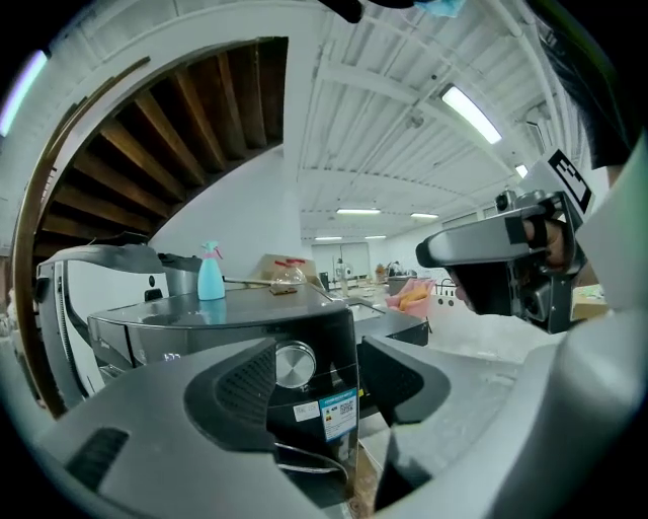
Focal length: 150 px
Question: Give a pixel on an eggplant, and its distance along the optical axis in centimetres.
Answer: No eggplant in view, so I can't say.

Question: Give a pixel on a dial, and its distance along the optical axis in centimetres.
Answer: (x=295, y=364), 18 centimetres

